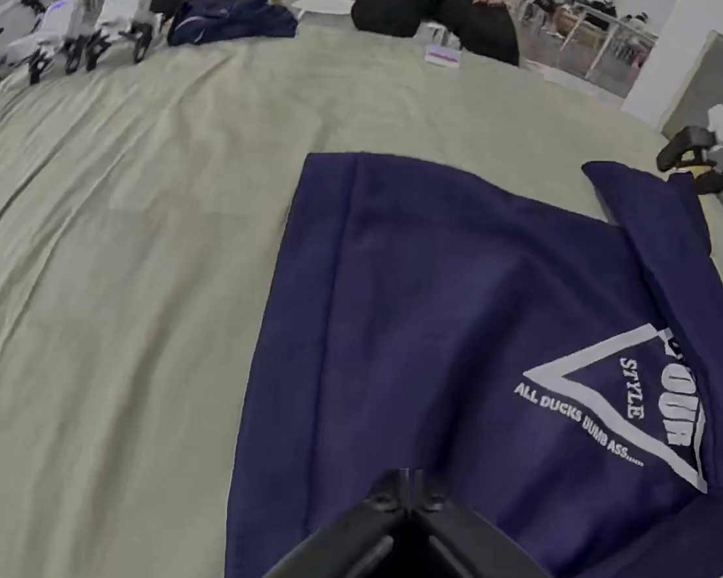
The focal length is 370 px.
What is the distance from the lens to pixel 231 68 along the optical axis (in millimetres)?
539

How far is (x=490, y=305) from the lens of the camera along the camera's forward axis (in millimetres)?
270

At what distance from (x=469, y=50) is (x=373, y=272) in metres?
1.055

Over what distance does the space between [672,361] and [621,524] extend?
0.173 metres

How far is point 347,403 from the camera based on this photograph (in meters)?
0.214

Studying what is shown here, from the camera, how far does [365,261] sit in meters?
0.283

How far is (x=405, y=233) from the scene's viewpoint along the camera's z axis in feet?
0.994

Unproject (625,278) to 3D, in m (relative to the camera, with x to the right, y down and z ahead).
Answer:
(0.267, -0.016, 0.316)

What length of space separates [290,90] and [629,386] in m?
0.548

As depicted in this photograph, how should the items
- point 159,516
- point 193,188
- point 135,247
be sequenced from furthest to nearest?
point 193,188 > point 135,247 > point 159,516

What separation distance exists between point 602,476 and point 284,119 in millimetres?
488

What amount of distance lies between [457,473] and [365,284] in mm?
145

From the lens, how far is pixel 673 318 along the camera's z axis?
0.892 feet

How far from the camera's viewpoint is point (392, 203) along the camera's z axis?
0.318 m

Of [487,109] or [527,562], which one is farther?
[487,109]

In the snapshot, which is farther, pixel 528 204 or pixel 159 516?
pixel 528 204

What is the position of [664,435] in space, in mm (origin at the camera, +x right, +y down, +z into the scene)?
(247, 118, 220)

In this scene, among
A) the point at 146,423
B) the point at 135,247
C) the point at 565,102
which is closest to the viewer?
the point at 146,423

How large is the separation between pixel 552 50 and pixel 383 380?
5.249 metres

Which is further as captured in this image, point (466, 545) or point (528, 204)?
point (528, 204)

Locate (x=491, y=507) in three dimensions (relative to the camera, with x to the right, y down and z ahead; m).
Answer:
(0.075, 0.130, 0.186)

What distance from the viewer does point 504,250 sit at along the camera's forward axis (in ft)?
0.999

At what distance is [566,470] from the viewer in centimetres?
20.3
